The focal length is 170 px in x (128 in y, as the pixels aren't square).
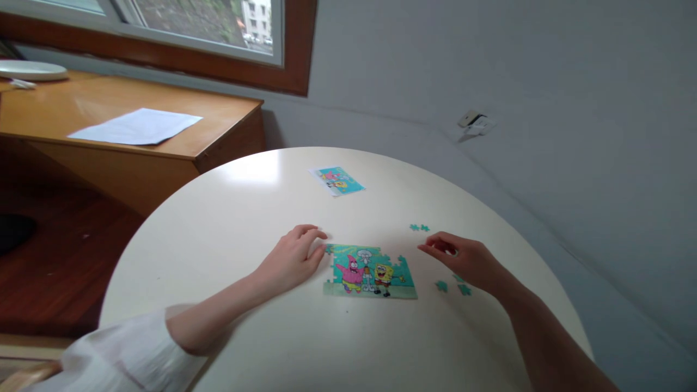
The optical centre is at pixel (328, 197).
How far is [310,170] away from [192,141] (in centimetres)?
39.6

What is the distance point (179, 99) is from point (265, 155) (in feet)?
2.276

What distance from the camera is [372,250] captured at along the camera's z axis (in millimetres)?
316

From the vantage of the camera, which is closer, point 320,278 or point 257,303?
point 257,303

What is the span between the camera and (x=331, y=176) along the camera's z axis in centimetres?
47.1

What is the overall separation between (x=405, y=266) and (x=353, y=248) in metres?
0.099

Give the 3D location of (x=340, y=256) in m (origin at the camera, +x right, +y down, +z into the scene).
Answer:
(0.021, 0.135, 0.299)

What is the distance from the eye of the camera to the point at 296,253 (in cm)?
22.2

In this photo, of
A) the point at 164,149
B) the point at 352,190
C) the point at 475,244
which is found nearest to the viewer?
the point at 475,244

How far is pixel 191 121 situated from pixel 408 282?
0.892 meters

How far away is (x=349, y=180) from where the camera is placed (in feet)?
1.552

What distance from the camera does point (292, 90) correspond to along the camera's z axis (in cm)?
95.6

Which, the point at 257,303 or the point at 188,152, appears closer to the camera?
the point at 257,303

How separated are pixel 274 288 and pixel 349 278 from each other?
126 millimetres

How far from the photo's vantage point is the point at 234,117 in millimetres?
711

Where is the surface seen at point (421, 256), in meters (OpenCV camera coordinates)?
(0.177, 0.148, 0.331)

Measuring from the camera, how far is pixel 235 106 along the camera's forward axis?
82.3cm

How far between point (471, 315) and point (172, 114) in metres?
1.069

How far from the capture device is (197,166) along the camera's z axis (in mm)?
523

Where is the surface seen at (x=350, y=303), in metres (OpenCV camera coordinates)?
(0.032, 0.201, 0.248)

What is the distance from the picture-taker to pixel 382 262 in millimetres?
304

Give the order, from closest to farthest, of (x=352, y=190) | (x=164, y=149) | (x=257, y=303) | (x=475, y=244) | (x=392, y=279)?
(x=257, y=303), (x=475, y=244), (x=392, y=279), (x=352, y=190), (x=164, y=149)
